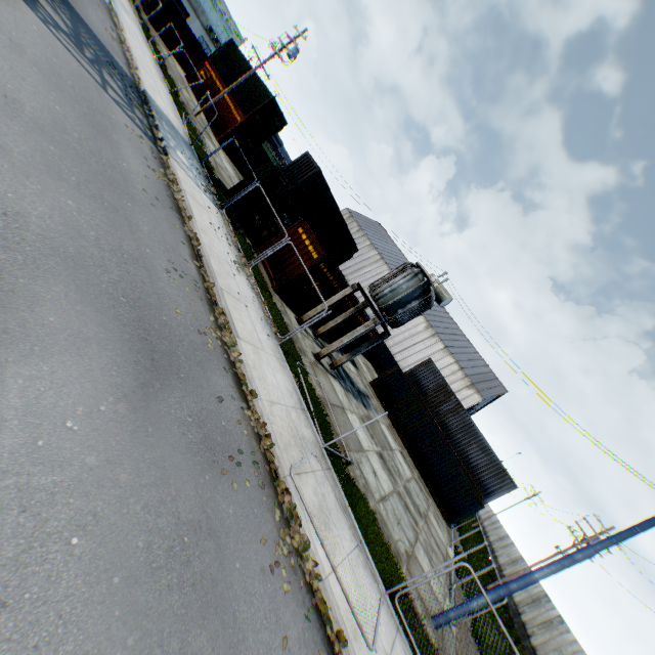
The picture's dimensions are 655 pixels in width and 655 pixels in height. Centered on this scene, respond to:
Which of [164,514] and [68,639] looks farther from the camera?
[164,514]

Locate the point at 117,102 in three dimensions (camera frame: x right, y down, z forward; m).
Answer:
(-7.12, -7.61, 11.09)

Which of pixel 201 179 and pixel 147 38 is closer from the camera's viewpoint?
pixel 201 179

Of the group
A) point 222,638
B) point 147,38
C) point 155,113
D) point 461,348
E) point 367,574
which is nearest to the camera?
point 222,638

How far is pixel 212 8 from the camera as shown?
55.0m

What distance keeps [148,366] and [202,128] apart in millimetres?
25271

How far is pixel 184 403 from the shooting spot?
18.4 feet

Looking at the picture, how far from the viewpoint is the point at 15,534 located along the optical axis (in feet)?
9.01

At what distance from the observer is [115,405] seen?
433 centimetres

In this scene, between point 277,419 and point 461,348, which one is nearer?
point 277,419

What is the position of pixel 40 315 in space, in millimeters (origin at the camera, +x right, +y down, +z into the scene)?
(-3575, -147, 4078)

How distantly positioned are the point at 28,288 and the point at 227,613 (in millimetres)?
4813

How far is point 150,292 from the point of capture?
21.6 ft

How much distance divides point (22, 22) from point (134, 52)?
12.0 m

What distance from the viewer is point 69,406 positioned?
12.3 feet

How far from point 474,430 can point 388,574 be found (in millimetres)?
22179

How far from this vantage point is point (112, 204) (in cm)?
712

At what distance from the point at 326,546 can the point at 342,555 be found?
26.7 inches

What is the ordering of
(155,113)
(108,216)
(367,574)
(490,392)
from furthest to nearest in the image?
(490,392) > (155,113) > (367,574) > (108,216)

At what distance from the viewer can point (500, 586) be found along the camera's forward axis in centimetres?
970

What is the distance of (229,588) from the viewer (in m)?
4.34

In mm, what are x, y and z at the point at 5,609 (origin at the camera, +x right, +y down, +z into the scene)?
(-2421, 2120, 2463)

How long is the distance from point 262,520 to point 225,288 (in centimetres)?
652
